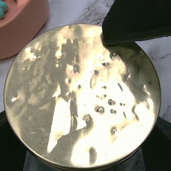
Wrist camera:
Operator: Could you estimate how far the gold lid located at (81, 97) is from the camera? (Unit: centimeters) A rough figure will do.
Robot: Measured from the camera, the gold lid located at (81, 97) is 9 cm away.
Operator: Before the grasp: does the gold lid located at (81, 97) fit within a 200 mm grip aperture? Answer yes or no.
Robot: yes
